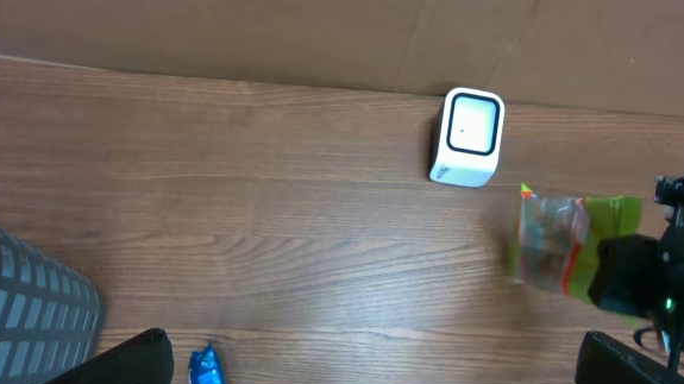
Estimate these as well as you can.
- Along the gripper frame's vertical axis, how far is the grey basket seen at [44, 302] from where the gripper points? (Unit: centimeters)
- Down 14.2 centimeters
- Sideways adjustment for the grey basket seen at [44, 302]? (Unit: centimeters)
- Left 28.4 centimeters
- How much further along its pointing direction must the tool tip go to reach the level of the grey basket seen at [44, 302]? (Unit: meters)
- 0.193 meters
